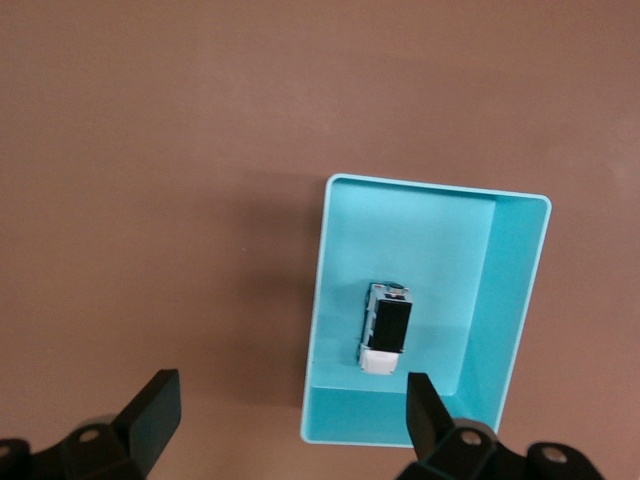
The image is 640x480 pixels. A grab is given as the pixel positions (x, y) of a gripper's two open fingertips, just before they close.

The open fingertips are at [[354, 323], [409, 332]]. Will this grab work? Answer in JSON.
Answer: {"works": true}

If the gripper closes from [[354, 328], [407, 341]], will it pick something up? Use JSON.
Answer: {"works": true}

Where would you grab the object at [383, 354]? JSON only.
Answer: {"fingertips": [[352, 321], [412, 331]]}

